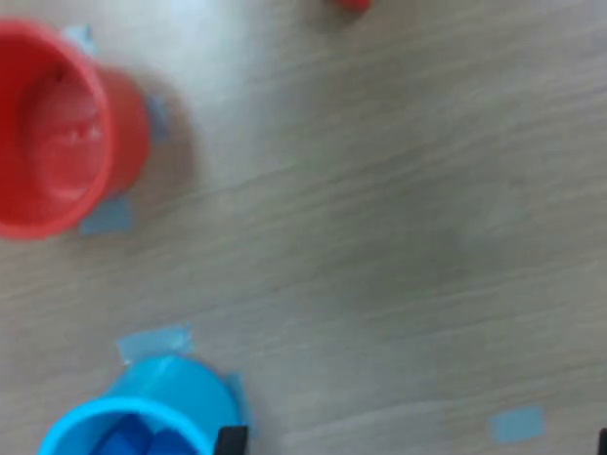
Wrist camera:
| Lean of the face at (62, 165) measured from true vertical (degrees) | 89° |
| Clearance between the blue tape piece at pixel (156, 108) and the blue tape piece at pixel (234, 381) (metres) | 0.145 m |
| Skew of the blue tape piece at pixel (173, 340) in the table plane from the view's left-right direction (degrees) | 11° |
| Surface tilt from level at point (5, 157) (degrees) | 77° |
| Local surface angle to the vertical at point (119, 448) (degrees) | 79° |
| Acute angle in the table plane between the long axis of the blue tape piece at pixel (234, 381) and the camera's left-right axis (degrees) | 71° |
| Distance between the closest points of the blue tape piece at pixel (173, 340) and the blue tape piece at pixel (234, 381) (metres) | 0.025 m |
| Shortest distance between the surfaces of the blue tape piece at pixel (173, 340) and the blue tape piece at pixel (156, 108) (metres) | 0.110 m |
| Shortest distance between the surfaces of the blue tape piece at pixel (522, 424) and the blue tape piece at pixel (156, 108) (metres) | 0.250 m |
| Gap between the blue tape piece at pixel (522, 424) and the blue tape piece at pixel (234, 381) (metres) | 0.141 m |
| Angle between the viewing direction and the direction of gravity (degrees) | 12° |
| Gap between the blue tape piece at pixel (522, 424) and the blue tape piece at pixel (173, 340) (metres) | 0.182 m |
